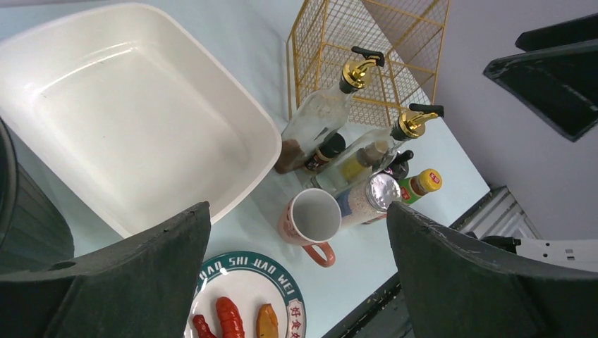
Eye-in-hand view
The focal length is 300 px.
If we keep only the pixel columns to the left of the red sausage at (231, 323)'s center, is the spice jar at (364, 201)'s center kept?
=> no
Reading the photo as a north-up map, which of the red sausage or the spice jar would you reach first when walking in from its southern edge?
=> the red sausage
The arm must reach the spice jar, starting from the red sausage; which direction across the image is that, right or left?
=> right
